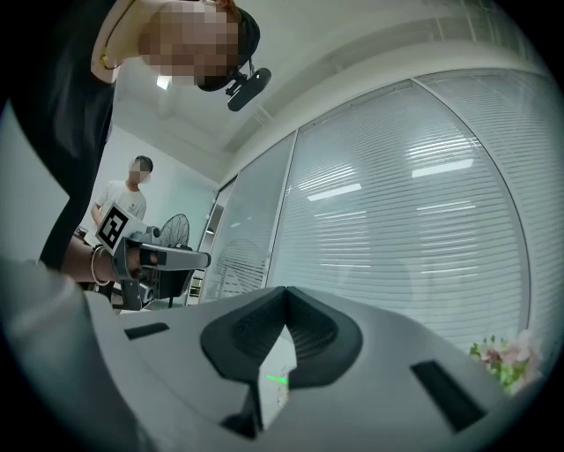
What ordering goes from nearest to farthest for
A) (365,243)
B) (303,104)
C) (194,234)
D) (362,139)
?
(365,243), (362,139), (303,104), (194,234)

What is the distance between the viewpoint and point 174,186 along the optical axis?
1789mm

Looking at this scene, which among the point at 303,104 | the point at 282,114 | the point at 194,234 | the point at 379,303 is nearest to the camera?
the point at 379,303

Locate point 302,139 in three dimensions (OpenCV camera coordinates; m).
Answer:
(0.156, -0.725, 1.021)

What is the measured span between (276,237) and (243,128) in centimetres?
237.7

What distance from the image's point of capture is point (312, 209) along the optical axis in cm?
68.4

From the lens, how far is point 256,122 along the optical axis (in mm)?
1976

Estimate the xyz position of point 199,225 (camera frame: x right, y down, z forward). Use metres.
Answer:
(-1.428, 0.023, 2.029)

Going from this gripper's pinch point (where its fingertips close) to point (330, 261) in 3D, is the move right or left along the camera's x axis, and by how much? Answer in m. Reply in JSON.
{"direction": "right", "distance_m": 0.198}

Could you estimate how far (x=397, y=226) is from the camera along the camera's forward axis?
391mm

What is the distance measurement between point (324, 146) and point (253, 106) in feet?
5.602

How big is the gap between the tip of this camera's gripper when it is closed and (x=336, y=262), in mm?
464

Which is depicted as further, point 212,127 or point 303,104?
point 212,127

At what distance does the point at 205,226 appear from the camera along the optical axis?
2095 millimetres

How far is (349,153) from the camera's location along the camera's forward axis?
0.643m

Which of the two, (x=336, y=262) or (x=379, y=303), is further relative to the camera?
(x=336, y=262)

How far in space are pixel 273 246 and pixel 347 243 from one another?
41.3 cm

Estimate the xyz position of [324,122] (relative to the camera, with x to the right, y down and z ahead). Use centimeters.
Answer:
(33.0, -83.5, 91.5)

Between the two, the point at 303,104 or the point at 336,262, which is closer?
the point at 336,262

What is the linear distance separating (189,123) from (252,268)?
117.36 inches

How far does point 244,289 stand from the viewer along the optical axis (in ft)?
2.621

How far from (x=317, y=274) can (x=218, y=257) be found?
3.510ft

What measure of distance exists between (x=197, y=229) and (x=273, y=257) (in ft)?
6.176

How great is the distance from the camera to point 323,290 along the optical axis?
0.493 metres

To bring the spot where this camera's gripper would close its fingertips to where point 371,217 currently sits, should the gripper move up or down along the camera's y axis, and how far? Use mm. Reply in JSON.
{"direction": "up", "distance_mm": 79}

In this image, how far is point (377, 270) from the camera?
1.281ft

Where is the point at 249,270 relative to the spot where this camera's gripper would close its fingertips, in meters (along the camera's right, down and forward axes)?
(-0.219, 0.250, 0.723)
